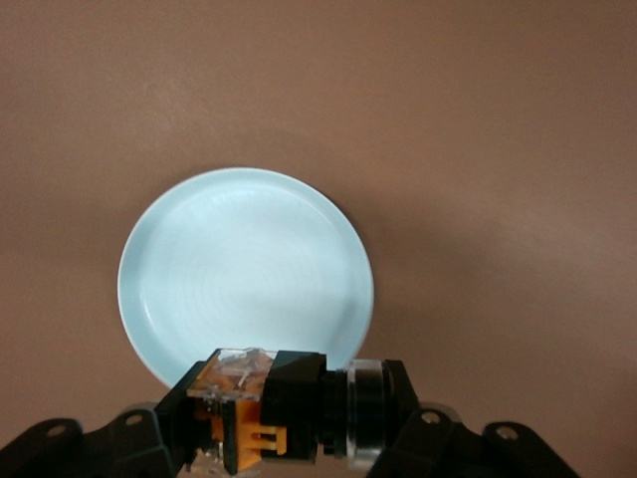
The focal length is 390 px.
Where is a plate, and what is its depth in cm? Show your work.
Position in the image: (242, 259)
Endpoints: (119, 286), (367, 258)
Apparent size = √((367 − 119)² + (286 − 258)²) = 250 px
Real size ≈ 18.1 cm
Distance from the camera = focal length × real size / apparent size = 390 × 18.1 / 250 = 28.2 cm
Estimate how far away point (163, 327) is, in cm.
29.6
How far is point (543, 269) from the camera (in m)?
0.309
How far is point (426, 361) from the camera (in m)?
0.318
